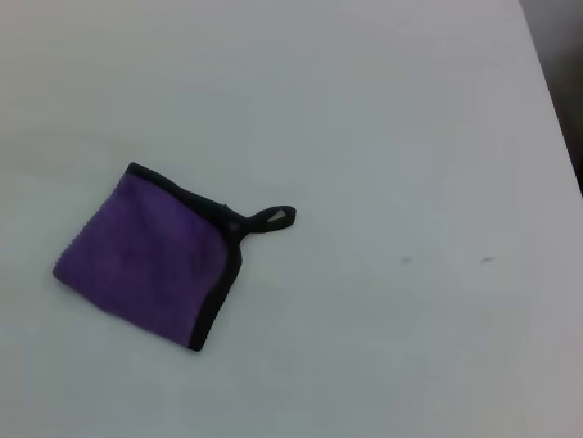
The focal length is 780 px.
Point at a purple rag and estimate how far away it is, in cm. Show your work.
Location: (156, 260)
Edge pixels: (110, 196), (230, 283)
Size in pixels = √((230 - 110)² + (283 - 196)²) = 148 px
Real size ≈ 11.1 cm
Distance = focal length × real size / size in pixels = 780 × 11.1 / 148 = 58.5 cm
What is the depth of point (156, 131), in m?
0.627
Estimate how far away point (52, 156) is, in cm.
61.0
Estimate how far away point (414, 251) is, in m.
0.574
